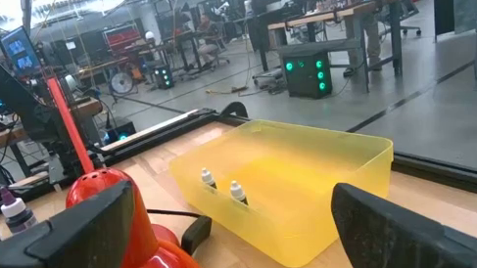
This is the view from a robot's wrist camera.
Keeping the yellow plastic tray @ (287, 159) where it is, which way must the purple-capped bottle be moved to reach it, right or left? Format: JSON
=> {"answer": "right"}
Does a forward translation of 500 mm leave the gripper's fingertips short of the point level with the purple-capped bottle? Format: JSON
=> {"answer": false}
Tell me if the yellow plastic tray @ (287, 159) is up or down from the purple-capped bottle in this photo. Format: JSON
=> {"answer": "up"}
